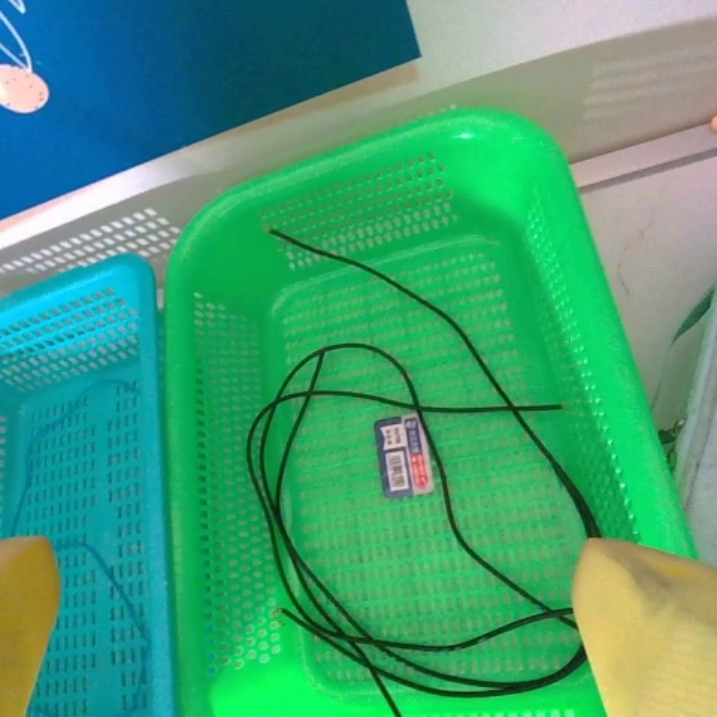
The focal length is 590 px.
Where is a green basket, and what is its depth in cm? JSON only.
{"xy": [589, 344], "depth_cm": 29.5}
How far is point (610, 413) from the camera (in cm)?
28.3
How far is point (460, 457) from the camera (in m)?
0.385
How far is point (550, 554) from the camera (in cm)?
34.7
